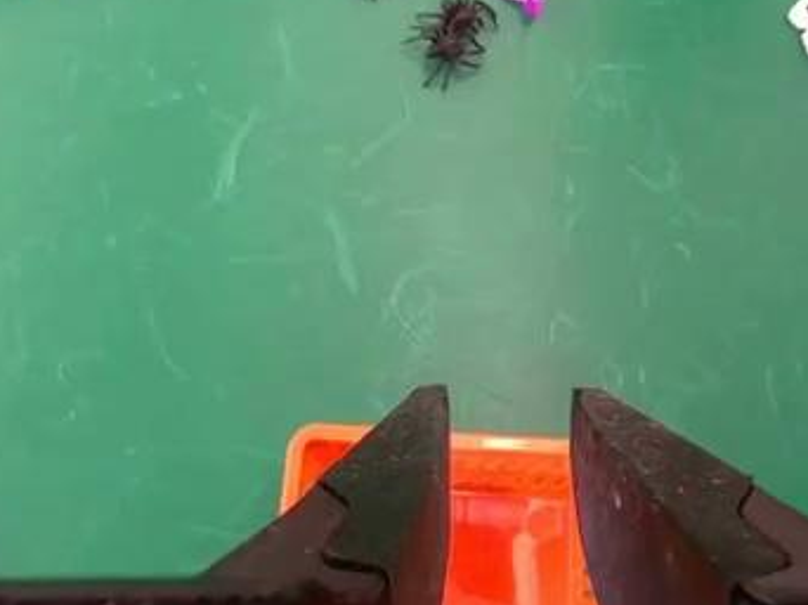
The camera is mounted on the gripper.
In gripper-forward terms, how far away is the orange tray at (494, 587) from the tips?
I'd say 0.120 m.
